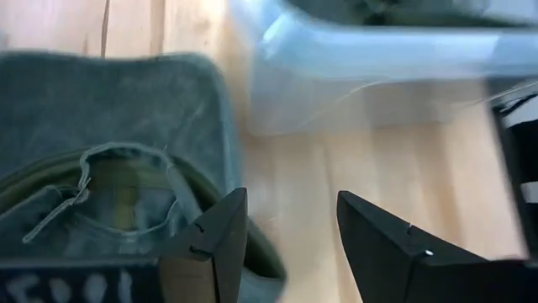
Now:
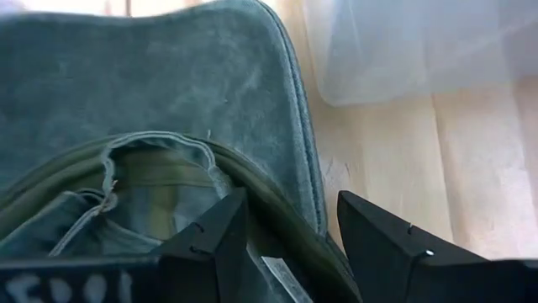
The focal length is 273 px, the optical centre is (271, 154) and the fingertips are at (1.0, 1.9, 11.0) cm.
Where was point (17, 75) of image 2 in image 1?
[13, 97]
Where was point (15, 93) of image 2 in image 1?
[11, 110]
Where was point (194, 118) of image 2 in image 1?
[155, 135]
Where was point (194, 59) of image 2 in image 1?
[156, 93]
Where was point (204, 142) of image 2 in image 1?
[162, 153]
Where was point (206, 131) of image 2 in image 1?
[163, 145]
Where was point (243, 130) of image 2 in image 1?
[191, 144]
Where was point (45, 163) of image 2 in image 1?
[30, 164]
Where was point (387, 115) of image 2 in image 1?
[292, 144]
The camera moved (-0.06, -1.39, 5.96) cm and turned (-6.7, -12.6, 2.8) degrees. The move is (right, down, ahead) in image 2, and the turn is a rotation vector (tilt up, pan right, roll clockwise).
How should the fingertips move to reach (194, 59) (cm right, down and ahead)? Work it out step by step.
Match in image 1: (156, 93)
Lens distortion: small
With the camera's turn undone = (156, 93) rotated by (6.7, 12.6, -2.8) degrees = (216, 68)
Parallax in x = 216 - 194 = 22 px
Pixels from centre = 216 - 271 = -55 px
Depth = (focal length · move right - pixels from centre · move ahead) / parallax = (273 · (-0.06) - (-55) · 5.96) / 22 = (-16.38 - (-327.8)) / 22 = 311.42 / 22 = 14.2 cm
Right of the camera = (x - centre x) · depth / focal length = (194 - 271) · 14.2 / 273 = -4.0 cm
Down from the camera = (y - centre y) · depth / focal length = (59 - 154) · 14.2 / 273 = -4.9 cm
From the fingertips = (right, down, depth) - fingertips = (-4.0, -4.9, 14.2) - (1.0, 1.9, 11.0) = (-5.0, -6.8, 3.2) cm
If I closed now, would that point be between the fingertips? no
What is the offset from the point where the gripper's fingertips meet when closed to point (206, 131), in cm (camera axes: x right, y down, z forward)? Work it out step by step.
Match in image 1: (163, 145)
Lens distortion: small
With the camera's turn undone = (163, 145) rotated by (6.7, 12.6, -2.8) degrees = (226, 118)
Parallax in x = 226 - 206 = 20 px
Pixels from centre = 226 - 271 = -45 px
Depth = (focal length · move right - pixels from centre · move ahead) / parallax = (273 · (-0.06) - (-45) · 5.96) / 20 = (-16.38 - (-268.2)) / 20 = 251.82 / 20 = 12.6 cm
Right of the camera = (x - centre x) · depth / focal length = (206 - 271) · 12.6 / 273 = -3.0 cm
Down from the camera = (y - centre y) · depth / focal length = (131 - 154) · 12.6 / 273 = -1.1 cm
From the fingertips = (right, down, depth) - fingertips = (-3.0, -1.1, 12.6) - (1.0, 1.9, 11.0) = (-4.0, -3.0, 1.6) cm
If I closed now, would that point be between the fingertips? no
